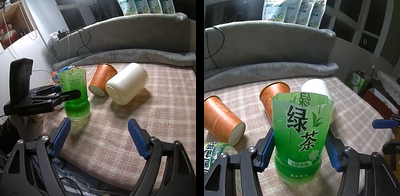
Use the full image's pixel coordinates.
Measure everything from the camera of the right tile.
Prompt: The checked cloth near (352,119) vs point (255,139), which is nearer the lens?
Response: point (255,139)

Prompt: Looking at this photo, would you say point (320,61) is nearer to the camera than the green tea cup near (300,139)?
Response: no

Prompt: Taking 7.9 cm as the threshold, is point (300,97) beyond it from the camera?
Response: yes

